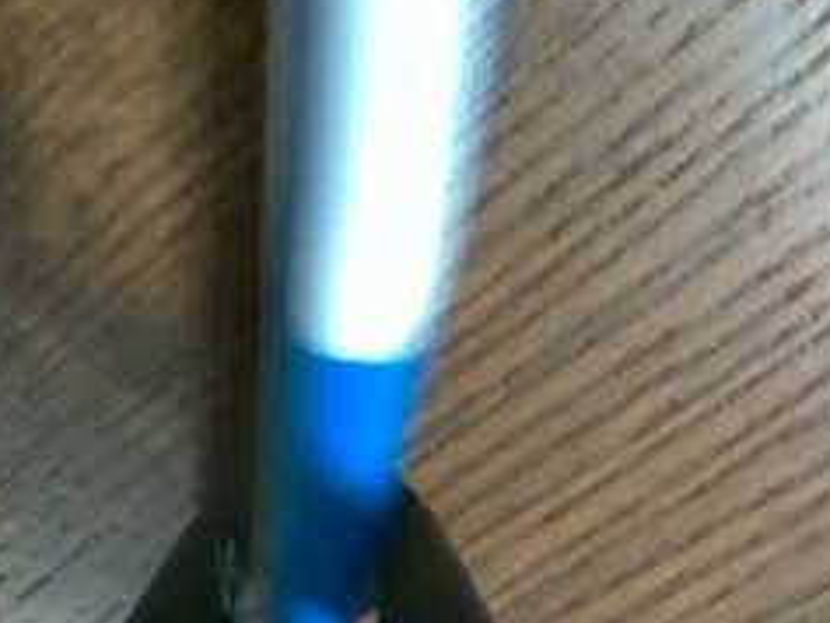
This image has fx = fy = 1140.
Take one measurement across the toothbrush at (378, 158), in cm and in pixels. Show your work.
Actual size ≈ 1.4 cm
Edge pixels: (270, 156), (473, 161)
Apparent size = √((473 - 270)² + (161 - 156)²) = 203 px
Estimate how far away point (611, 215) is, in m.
0.082
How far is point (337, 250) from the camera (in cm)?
7.8
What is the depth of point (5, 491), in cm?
9.3
